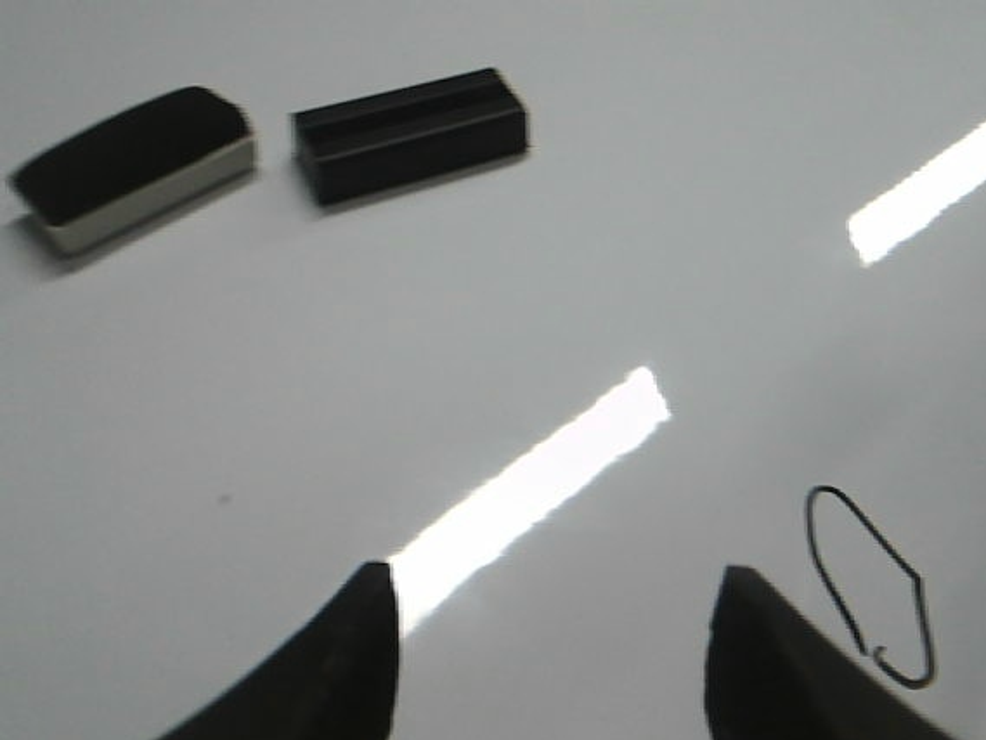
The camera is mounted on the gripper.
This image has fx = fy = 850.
[request] Compute the distance along the gripper's forward axis from the finger tips to the eraser near (364, 146). In cm, please.
[reply] 37 cm
[request] What horizontal-and-vertical displacement aligns the gripper with the eraser near (364, 146)? In cm, please.
[reply] 10 cm left; 3 cm up
